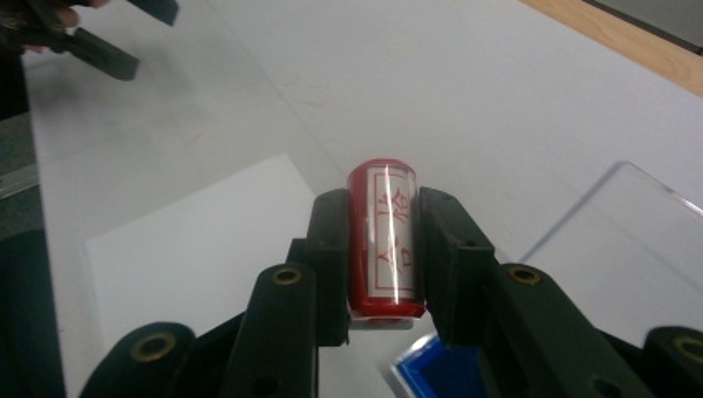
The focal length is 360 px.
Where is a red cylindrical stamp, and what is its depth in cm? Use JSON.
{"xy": [383, 292], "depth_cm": 8.8}
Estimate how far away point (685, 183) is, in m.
0.254
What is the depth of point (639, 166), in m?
0.264
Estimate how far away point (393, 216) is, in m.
0.097
